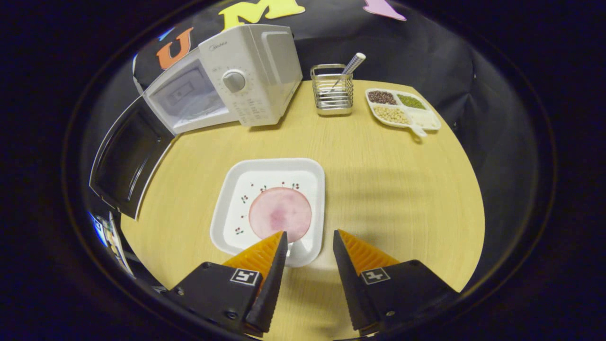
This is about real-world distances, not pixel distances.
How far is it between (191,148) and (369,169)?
417 mm

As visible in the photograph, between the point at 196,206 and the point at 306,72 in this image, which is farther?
the point at 306,72

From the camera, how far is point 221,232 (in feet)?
0.57

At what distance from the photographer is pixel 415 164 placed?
0.19 m

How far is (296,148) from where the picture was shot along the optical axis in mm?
245

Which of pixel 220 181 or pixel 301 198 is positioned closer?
pixel 301 198

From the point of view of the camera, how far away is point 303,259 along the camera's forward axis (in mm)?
142

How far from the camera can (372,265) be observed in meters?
0.08

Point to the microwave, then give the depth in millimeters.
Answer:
[236,80], 173 millimeters

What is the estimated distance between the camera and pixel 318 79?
0.724 feet

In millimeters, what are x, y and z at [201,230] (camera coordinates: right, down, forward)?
(-166, 103, 186)

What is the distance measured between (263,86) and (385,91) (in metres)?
0.30

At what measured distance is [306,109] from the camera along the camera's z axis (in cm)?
30.8

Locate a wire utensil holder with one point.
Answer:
[332, 87]

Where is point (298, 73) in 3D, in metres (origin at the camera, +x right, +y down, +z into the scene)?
(-0.015, -0.338, 0.355)

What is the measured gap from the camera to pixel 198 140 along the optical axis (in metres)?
0.33

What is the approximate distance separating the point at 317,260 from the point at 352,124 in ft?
0.84

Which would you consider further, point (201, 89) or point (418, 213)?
point (201, 89)

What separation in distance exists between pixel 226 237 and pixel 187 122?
0.40m

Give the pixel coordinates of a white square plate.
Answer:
(236, 215)
